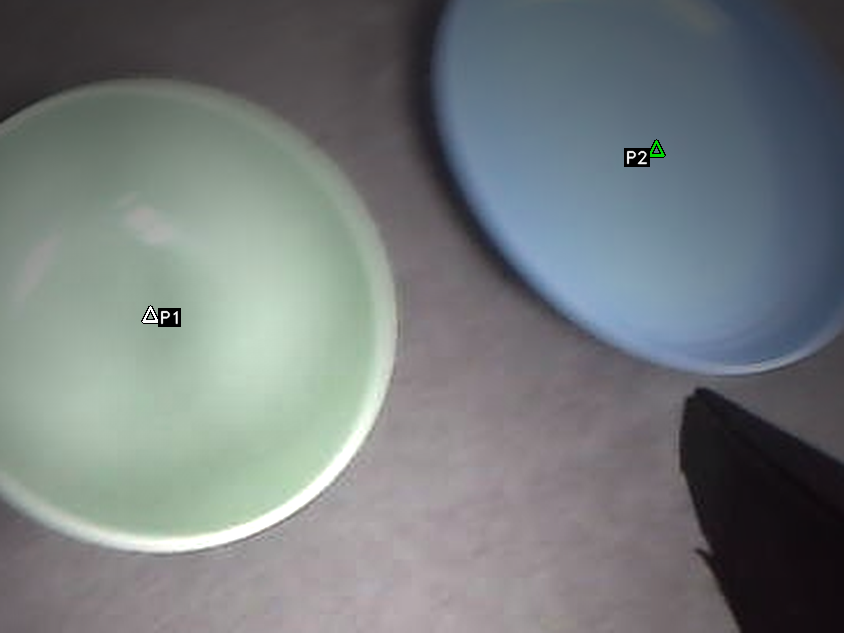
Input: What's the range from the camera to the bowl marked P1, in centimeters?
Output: About 34.3cm.
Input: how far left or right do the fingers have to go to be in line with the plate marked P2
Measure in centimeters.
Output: Right by 14.9cm.
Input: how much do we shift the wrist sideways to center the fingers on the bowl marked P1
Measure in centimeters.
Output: Left by 5.0cm.
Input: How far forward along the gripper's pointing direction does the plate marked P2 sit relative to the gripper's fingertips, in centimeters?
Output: About 31.3cm.
